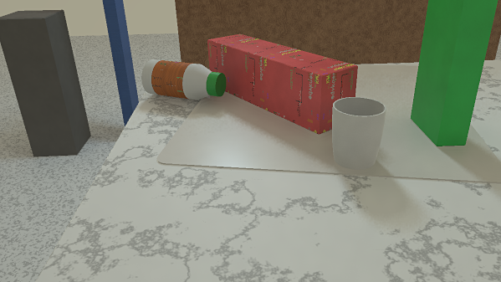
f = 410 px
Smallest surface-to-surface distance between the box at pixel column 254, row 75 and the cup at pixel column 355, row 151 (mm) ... 36 millimeters
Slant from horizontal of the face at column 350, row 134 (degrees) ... 88°
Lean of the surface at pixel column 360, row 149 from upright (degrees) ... 5°
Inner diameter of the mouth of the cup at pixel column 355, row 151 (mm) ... 44 millimeters
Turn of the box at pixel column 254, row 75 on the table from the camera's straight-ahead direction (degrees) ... 36°
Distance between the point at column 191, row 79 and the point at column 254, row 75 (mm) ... 79 millimeters
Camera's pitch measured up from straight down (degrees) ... 63°
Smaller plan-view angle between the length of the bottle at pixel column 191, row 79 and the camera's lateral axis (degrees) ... 23°
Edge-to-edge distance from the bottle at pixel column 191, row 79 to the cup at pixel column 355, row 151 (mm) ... 177 millimeters
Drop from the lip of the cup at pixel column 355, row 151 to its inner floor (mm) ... 48 millimeters
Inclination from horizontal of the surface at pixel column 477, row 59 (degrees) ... 90°
